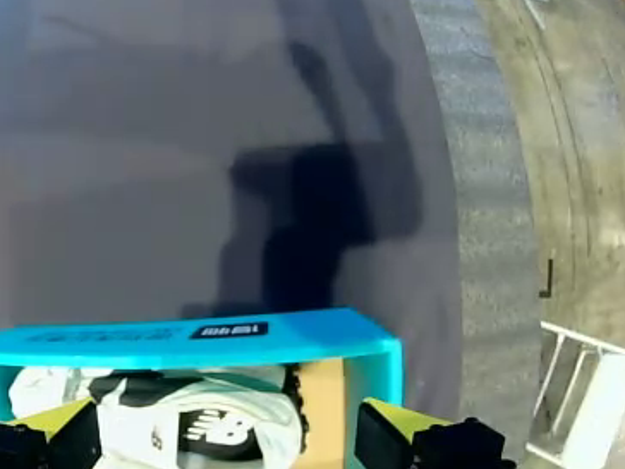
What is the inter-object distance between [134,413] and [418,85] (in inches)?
16.35

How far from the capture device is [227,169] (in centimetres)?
33.8

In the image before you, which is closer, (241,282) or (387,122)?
(241,282)

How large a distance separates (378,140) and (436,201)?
0.085m

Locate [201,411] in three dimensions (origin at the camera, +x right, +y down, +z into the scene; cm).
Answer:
(-9.1, 15.3, 27.6)

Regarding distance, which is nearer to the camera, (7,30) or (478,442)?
(478,442)

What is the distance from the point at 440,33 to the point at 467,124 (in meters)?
0.122

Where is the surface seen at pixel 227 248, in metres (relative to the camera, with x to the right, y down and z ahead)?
(-0.079, 0.013, 0.332)

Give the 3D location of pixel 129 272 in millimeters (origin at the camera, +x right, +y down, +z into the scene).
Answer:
(-176, 35, 319)

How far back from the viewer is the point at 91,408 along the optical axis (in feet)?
0.290

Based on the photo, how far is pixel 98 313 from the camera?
0.312 meters

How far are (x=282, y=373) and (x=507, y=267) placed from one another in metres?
0.270

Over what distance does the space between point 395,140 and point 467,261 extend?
0.144 meters

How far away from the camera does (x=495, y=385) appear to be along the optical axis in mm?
355

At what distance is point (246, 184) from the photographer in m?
0.339

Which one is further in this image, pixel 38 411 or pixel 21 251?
pixel 21 251

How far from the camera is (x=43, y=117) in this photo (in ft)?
1.049

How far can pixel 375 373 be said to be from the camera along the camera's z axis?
23.6cm

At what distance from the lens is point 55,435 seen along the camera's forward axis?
0.207 feet

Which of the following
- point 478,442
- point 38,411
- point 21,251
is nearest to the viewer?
point 478,442

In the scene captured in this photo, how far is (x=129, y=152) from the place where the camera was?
1.078ft

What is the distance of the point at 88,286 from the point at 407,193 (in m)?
0.336

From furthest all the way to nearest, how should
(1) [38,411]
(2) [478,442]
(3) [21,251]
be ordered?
(3) [21,251] > (1) [38,411] > (2) [478,442]
